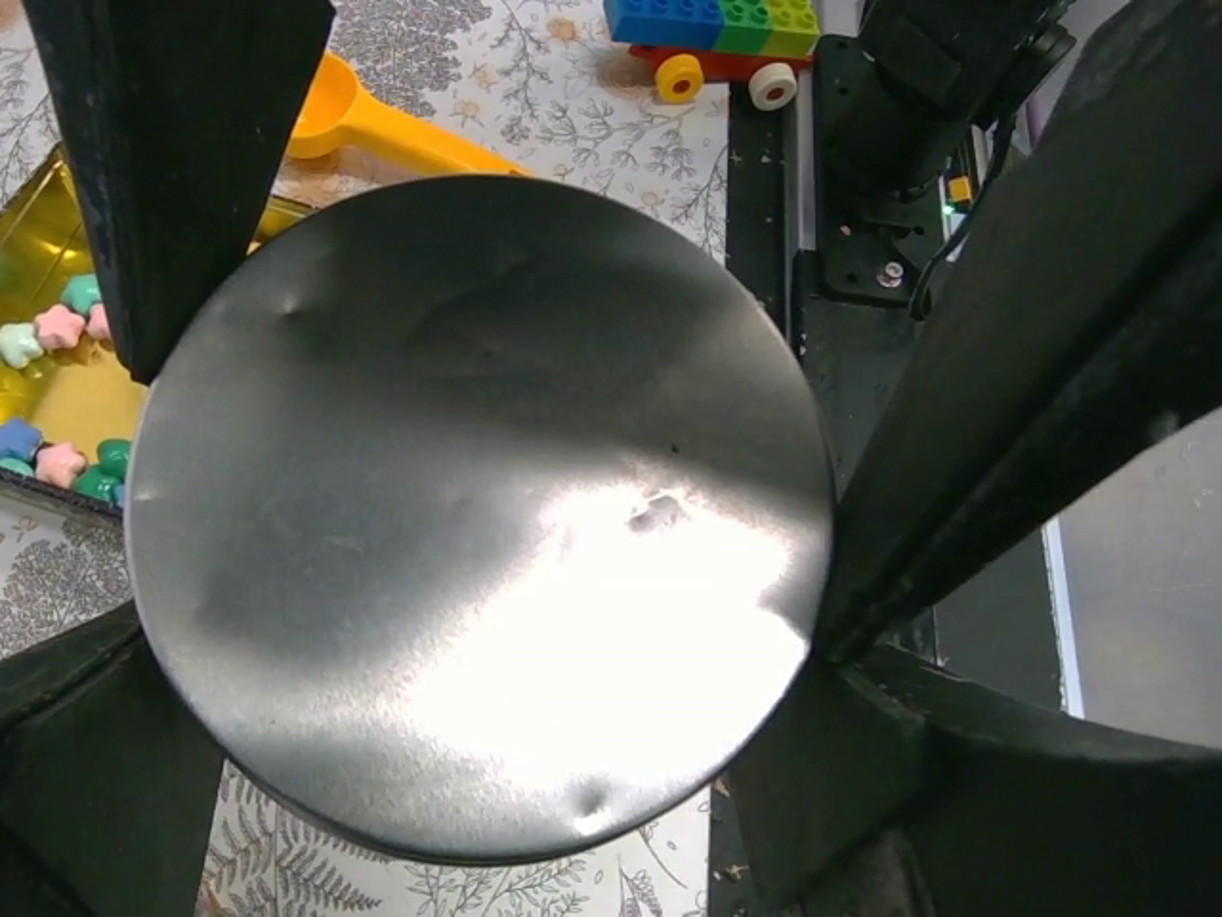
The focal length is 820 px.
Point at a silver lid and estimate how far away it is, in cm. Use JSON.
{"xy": [480, 478], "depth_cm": 9.3}
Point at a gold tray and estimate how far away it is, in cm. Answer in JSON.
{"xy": [75, 392], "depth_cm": 41.2}
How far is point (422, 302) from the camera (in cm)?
10.1
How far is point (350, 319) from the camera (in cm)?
10.0
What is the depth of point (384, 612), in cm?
8.8
